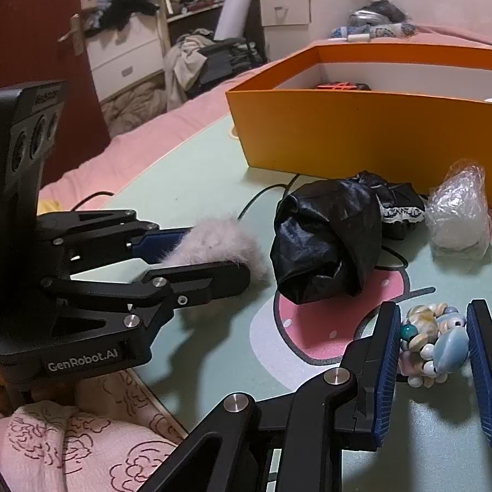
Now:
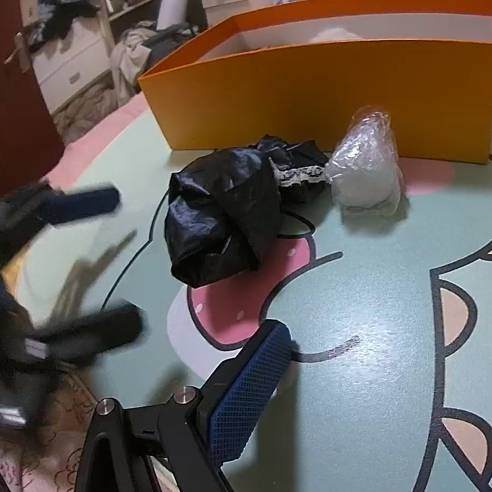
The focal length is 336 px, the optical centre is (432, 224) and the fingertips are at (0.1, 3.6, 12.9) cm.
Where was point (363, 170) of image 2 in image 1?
[465, 218]
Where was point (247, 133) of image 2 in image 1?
[334, 164]
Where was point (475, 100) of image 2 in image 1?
out of view
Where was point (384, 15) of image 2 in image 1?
[466, 69]
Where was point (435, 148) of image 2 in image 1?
out of view
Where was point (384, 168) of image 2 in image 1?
[480, 218]
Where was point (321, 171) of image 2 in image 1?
[420, 213]
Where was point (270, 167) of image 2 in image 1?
[377, 203]
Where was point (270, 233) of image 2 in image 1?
[371, 263]
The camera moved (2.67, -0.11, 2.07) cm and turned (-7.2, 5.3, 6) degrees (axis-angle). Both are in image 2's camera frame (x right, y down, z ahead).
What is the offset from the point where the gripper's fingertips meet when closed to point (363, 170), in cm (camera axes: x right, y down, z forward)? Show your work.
Same point in image 1: (465, 218)
Lens distortion: small
Without the rotation = (465, 218) rotated by (7.2, -5.3, -6) degrees = (431, 174)
Parallax in x = 431 - 363 = 68 px
Pixels from centre = 431 - 432 = -1 px
Depth = (focal length * move right - pixels from centre * move ahead) / parallax = (336 * 2.67 - (-1) * 2.07) / 68 = (897.12 - (-2.07)) / 68 = 899.19 / 68 = 13.2 cm
Right of the camera = (x - centre x) * depth / focal length = (363 - 432) * 13.2 / 336 = -2.7 cm
Down from the camera = (y - centre y) * depth / focal length = (170 - 224) * 13.2 / 336 = -2.1 cm
From the fingertips = (right, down, depth) - fingertips = (-2.7, -2.1, 13.2) - (0.1, 3.6, 12.9) = (-2.8, -5.7, 0.3) cm
Is that point where the fingertips would close? no
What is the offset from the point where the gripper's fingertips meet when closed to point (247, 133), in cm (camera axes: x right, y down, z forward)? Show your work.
Same point in image 1: (334, 164)
Lens distortion: too large to triangulate
Depth by eye ~ 17.7 cm
Right of the camera ~ -11.3 cm
Down from the camera ~ -5.5 cm
From the fingertips = (right, down, depth) - fingertips = (-11.3, -5.5, 17.7) - (0.1, 3.6, 12.9) = (-11.4, -9.1, 4.8) cm
Is that point where the fingertips would close? no
